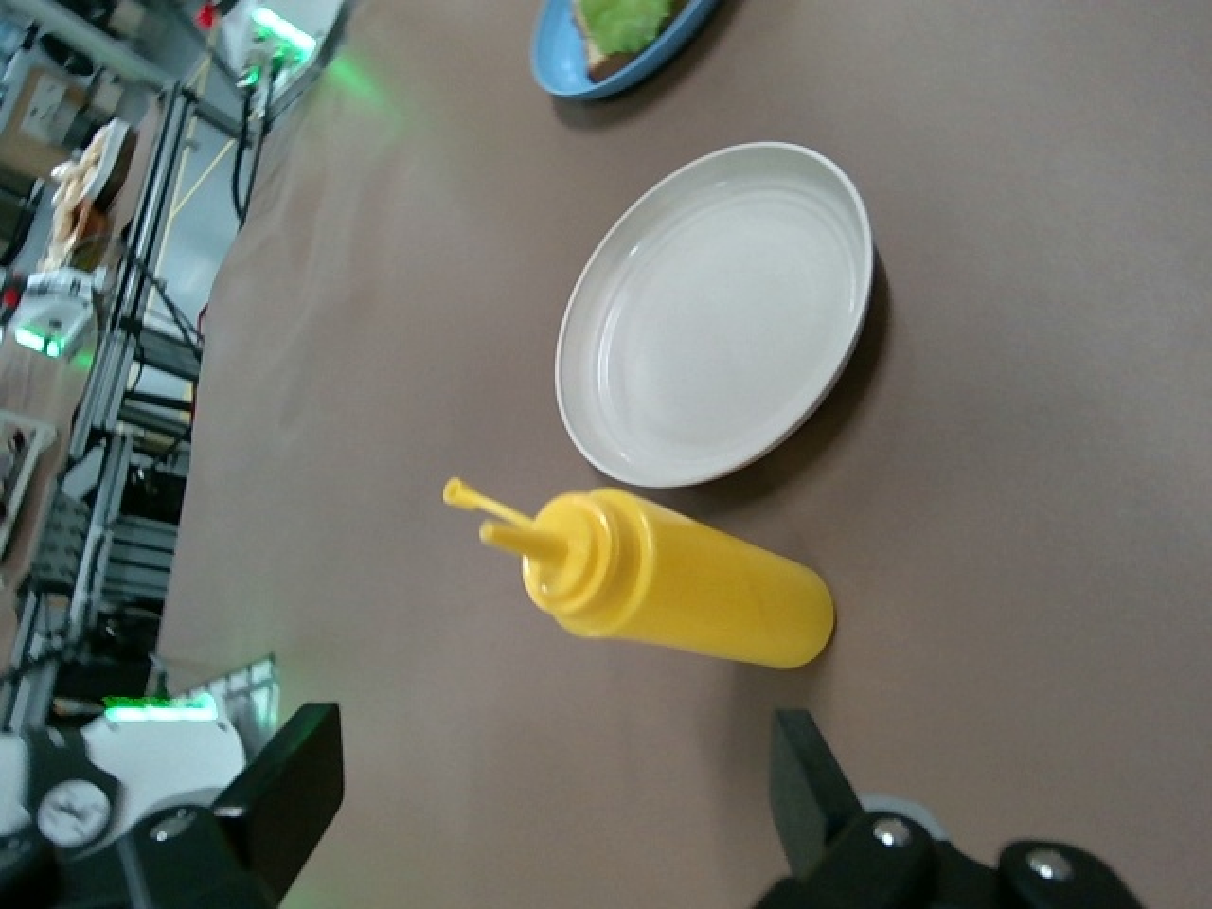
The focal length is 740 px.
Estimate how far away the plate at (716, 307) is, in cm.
37.6
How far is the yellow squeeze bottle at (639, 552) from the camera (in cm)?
23.4
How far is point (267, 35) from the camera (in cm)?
103.3
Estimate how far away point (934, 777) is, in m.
0.27
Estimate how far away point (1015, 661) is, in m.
0.27
